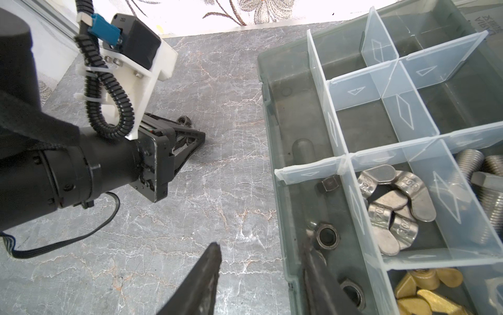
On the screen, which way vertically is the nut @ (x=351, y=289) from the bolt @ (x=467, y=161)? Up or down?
Down
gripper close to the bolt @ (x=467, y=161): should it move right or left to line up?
Right
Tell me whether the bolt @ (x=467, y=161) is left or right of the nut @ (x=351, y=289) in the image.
Right
